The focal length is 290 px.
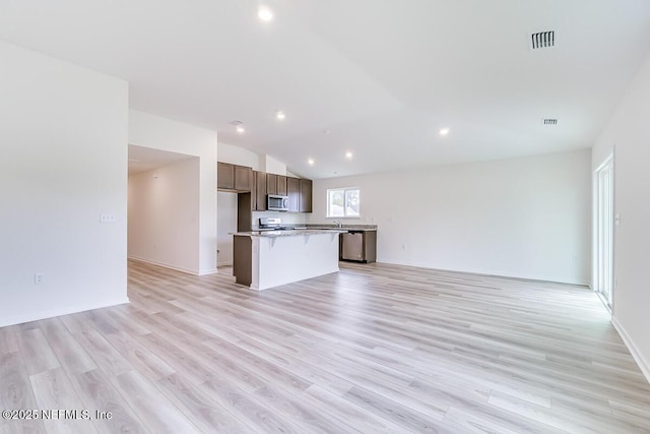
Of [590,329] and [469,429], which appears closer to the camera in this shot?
[469,429]

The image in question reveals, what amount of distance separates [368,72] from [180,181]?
4.36 meters

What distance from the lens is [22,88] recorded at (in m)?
3.04

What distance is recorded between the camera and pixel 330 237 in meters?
6.02

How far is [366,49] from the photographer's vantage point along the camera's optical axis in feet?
9.66

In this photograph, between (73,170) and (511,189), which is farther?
(511,189)

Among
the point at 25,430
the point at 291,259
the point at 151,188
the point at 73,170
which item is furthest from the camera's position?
the point at 151,188

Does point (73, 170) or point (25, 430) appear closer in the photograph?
point (25, 430)

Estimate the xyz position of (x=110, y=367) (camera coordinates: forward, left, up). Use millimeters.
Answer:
(2131, 1595, -1116)

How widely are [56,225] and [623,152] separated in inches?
241

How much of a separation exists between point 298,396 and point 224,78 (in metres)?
3.58

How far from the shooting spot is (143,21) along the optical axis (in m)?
2.69

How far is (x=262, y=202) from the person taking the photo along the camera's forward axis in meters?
7.13

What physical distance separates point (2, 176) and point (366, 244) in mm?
6214

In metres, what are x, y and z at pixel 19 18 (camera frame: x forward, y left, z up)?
(2.64, 2.81, 1.82)

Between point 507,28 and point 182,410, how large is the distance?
11.6 ft

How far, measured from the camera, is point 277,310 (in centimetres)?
352

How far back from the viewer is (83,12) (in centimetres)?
258

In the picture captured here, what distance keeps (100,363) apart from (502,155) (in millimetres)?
6613

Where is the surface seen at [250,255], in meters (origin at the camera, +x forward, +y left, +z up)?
(4.72, 1.23, -0.64)

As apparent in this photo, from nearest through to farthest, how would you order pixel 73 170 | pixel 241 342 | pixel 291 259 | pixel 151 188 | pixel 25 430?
pixel 25 430 < pixel 241 342 < pixel 73 170 < pixel 291 259 < pixel 151 188

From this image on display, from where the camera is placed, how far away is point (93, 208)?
139 inches

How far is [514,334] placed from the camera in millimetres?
2820
